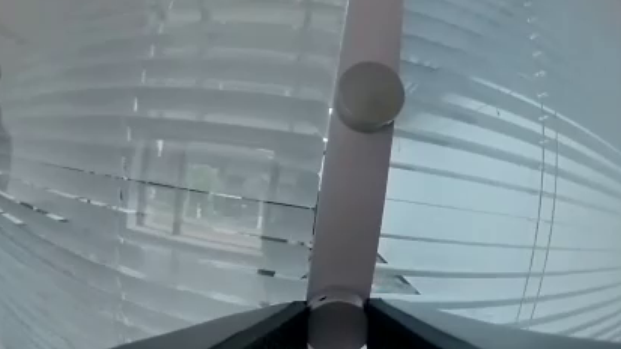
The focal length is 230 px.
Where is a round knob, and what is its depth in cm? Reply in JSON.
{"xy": [369, 95], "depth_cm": 9.4}
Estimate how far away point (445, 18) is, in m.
0.15
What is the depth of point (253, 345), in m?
0.07
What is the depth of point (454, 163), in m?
0.16
